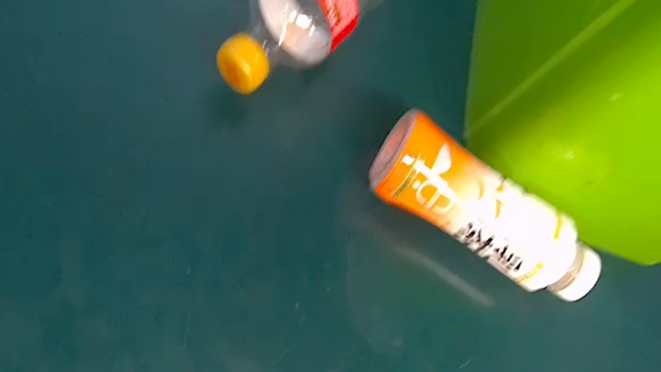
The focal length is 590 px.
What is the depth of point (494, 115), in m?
0.433
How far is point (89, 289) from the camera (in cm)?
32.7
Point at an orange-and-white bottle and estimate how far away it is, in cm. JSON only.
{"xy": [482, 206], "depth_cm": 39.8}
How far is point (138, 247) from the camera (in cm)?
34.2
